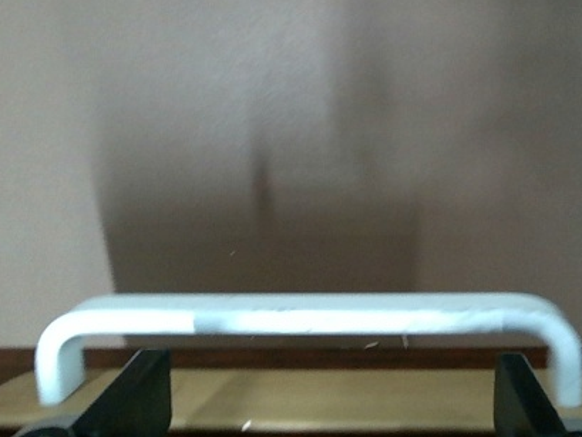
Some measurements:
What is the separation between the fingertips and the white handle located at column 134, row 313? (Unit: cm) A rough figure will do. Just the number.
6

